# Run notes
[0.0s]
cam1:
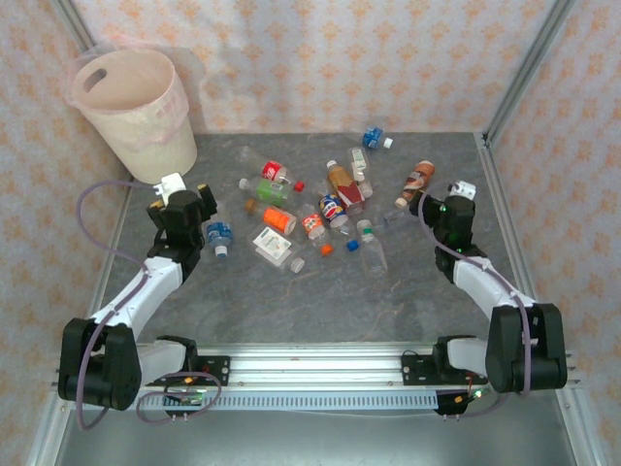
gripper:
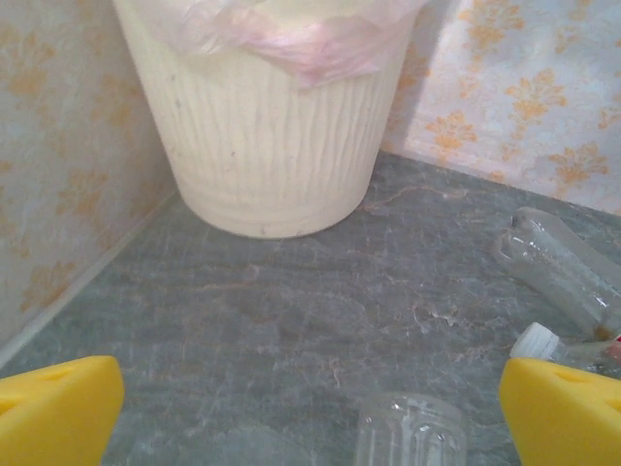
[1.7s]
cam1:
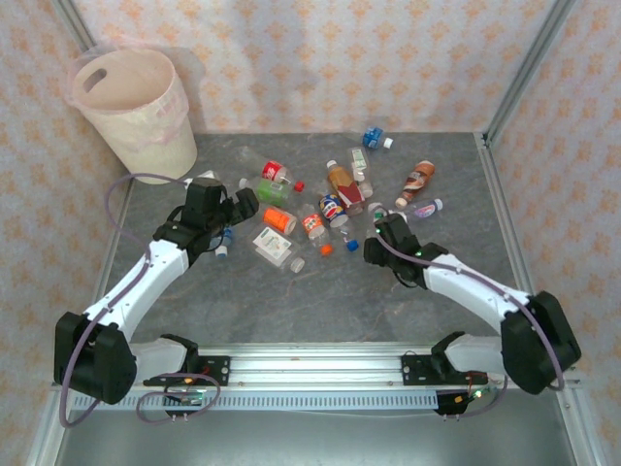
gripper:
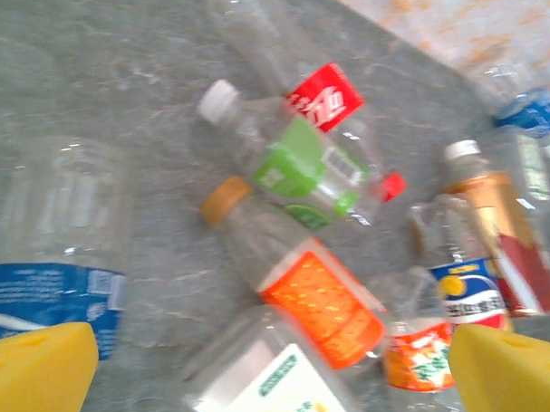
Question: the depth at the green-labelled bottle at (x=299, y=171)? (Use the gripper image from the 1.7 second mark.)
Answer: I'd estimate 10.3 inches.

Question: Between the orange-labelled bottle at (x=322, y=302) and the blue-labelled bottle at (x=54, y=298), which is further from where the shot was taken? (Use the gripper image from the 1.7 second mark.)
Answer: The orange-labelled bottle is further.

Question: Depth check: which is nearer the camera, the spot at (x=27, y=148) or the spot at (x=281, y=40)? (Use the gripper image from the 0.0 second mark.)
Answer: The spot at (x=281, y=40), by the look of it.

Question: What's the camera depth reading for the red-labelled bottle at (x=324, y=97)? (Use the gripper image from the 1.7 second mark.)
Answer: The red-labelled bottle at (x=324, y=97) sits about 11.4 inches away.

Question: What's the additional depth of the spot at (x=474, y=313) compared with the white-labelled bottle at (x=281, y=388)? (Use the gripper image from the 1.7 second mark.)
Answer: by 3.4 inches

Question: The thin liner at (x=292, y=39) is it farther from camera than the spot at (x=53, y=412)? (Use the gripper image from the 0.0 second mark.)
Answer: yes

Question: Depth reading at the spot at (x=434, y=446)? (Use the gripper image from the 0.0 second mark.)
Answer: Roughly 8.1 inches.

